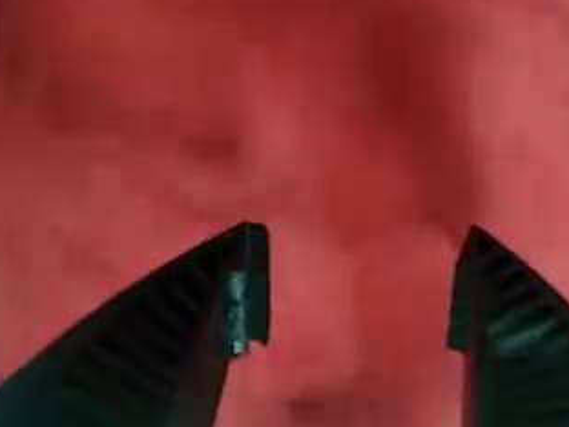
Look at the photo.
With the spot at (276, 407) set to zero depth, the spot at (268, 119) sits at -2.6 centimetres.
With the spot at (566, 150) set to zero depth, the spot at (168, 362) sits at -6.0 centimetres.
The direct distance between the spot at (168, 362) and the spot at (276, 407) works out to 8.5 centimetres.
